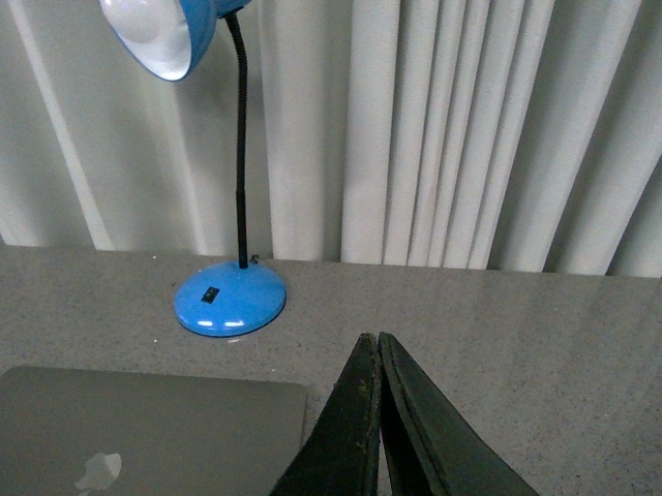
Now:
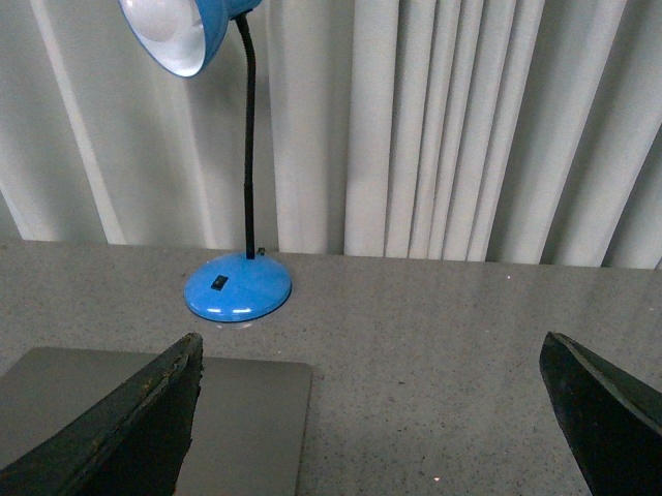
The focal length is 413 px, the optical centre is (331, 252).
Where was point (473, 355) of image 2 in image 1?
[475, 373]
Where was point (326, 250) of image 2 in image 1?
[322, 257]
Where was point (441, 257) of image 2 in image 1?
[441, 265]
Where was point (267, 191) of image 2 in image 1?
[261, 196]
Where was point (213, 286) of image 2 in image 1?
[204, 299]
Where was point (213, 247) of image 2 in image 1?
[205, 253]
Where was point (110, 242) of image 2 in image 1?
[97, 247]
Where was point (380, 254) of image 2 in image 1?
[378, 262]
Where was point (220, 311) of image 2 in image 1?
[212, 324]
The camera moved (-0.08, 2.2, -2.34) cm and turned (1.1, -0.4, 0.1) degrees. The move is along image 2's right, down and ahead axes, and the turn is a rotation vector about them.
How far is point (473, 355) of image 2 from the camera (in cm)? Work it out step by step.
Match in image 1: (475, 373)
Lens distortion: small
Without the rotation = (475, 373) rotated by (-1.1, 0.4, -0.1) degrees = (479, 382)
Disparity in y = 382 - 355 = 27 px
Pixels from centre = 382 - 252 = 130 px
Depth = (focal length * move down - pixels from centre * move ahead) / disparity = (413 * 2.2 - 130 * (-2.34)) / 27 = (908.6 - (-304.2)) / 27 = 1212.8 / 27 = 44.9 cm
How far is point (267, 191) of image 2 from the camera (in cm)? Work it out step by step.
Match in image 1: (261, 196)
Lens distortion: small
Without the rotation = (261, 196) rotated by (-1.1, 0.4, -0.1) degrees = (264, 204)
Disparity in y = 204 - 191 = 13 px
Pixels from centre = 204 - 252 = -48 px
Depth = (focal length * move down - pixels from centre * move ahead) / disparity = (413 * 2.2 - (-48) * (-2.34)) / 13 = (908.6 - 112.32) / 13 = 796.28 / 13 = 61.3 cm
